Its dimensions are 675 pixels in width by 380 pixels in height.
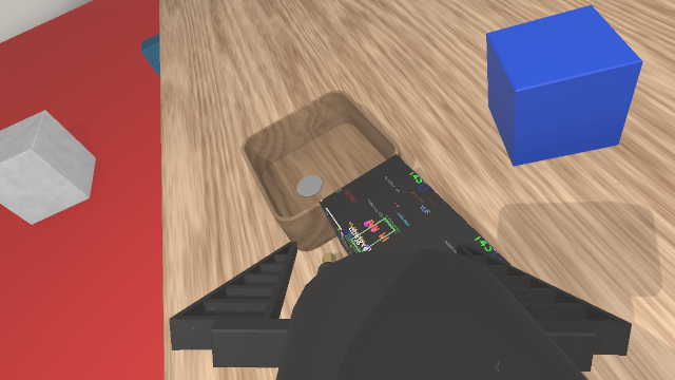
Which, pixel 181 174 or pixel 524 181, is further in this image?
pixel 181 174

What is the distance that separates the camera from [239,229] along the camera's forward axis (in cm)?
29.7

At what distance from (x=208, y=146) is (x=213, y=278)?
143 mm

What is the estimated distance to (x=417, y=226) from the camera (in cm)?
19.8

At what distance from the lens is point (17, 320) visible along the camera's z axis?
1.519 m

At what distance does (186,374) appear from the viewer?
0.779ft

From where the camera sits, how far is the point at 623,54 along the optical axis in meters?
0.212

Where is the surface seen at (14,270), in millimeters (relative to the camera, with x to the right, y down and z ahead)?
(-1338, 334, 1707)

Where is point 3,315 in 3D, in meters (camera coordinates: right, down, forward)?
(-1.261, 0.472, 1.558)

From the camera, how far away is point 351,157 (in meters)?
0.306

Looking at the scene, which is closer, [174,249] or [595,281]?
[595,281]

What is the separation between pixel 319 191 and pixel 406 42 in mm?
185

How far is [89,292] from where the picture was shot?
1.501m

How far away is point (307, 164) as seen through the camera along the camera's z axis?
0.316 metres

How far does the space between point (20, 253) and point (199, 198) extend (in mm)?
1920

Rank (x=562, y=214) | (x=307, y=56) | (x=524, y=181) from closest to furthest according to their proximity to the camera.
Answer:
1. (x=562, y=214)
2. (x=524, y=181)
3. (x=307, y=56)

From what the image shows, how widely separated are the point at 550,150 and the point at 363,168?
0.120 m
